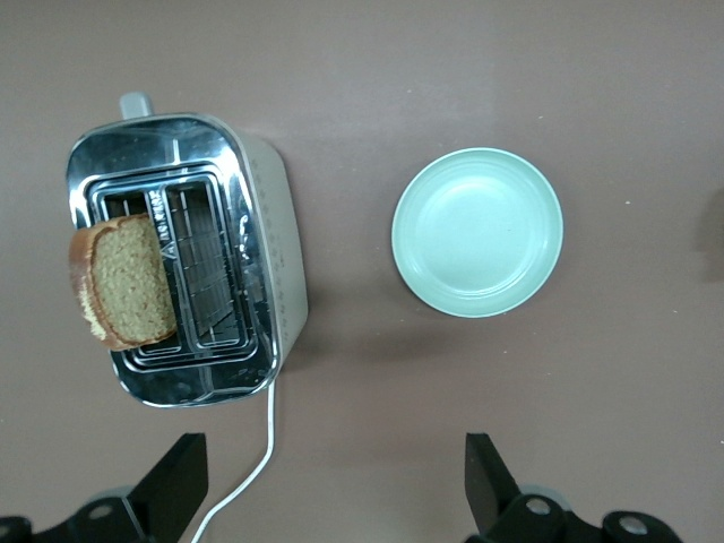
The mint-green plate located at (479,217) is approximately 19.7 cm in width.
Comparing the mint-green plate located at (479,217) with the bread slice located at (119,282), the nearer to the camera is the bread slice.
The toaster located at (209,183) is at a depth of 35.0 cm.
